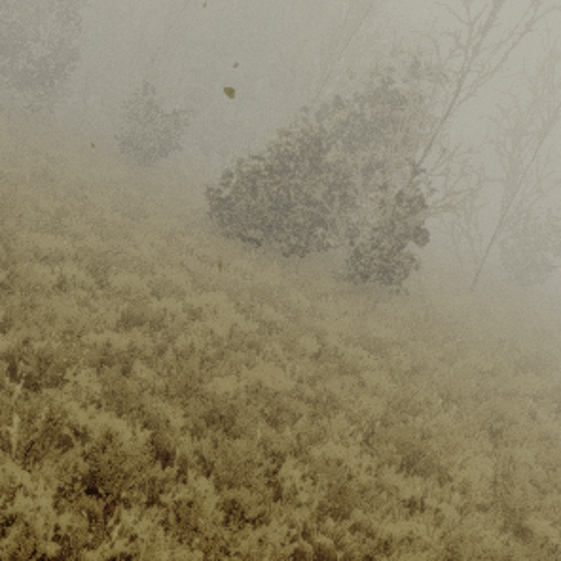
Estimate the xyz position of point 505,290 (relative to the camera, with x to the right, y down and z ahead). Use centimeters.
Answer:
(995, 53, 2616)

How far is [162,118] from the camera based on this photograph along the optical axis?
26.1 meters

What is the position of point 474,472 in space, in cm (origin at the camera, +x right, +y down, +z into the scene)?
(238, 236, 709)

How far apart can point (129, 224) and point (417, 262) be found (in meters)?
7.70

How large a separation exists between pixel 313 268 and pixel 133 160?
11.9m

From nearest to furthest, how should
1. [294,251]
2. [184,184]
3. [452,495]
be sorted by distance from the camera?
[452,495], [294,251], [184,184]

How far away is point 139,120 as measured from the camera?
1013 inches

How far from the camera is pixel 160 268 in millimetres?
11350

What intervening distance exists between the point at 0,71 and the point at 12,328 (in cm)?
2421

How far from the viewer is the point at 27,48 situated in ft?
102

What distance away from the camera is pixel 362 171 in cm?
1819

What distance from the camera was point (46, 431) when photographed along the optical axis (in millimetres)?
5139

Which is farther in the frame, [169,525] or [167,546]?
[169,525]

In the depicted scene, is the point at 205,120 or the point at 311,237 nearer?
the point at 311,237

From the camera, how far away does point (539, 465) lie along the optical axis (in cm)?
816

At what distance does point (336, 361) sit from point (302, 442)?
10.3 feet

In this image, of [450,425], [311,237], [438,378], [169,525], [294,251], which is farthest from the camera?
[311,237]

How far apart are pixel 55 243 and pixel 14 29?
2369cm

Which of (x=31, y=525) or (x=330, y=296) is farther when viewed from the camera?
(x=330, y=296)

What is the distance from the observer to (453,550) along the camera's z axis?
18.7 feet

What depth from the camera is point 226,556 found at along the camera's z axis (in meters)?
4.47

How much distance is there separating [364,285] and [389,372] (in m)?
7.25

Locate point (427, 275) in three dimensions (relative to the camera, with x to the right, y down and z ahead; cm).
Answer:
(541, -10, 2190)
